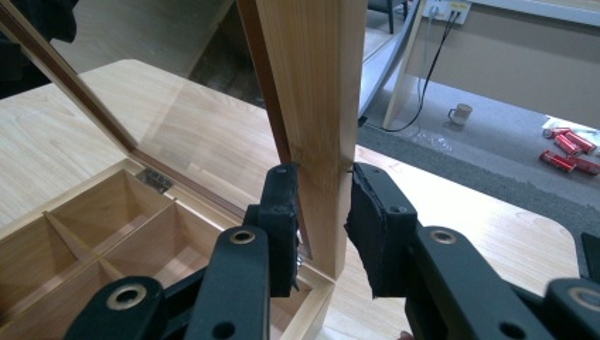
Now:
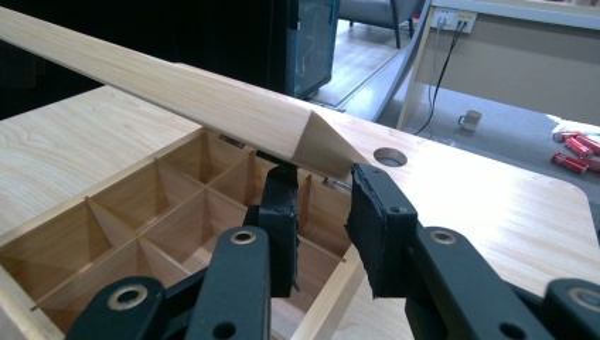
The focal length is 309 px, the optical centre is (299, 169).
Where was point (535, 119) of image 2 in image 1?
[526, 114]
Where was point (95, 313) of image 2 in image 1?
on the gripper
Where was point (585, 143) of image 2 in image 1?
[574, 141]
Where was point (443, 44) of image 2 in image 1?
[435, 35]
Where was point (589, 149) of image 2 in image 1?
[578, 147]
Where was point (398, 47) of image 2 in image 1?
[391, 32]
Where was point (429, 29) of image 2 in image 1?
[421, 18]
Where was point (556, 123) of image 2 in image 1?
[547, 119]
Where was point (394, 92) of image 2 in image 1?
[383, 83]
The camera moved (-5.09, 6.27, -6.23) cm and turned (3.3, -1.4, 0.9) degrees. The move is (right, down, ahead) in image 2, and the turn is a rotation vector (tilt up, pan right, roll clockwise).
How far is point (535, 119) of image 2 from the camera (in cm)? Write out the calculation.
Same point in image 1: (526, 114)
Lens distortion: small
Without the rotation = (526, 114) rotated by (-3.3, 1.4, -0.9) degrees = (535, 128)
Disparity in y = 128 - 119 = 9 px, too small to triangulate
Estimated depth: about 205.1 cm
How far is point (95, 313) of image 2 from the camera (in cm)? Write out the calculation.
Same point in image 1: it moves with the camera, so can't triangulate
Estimated depth: about 5.1 cm
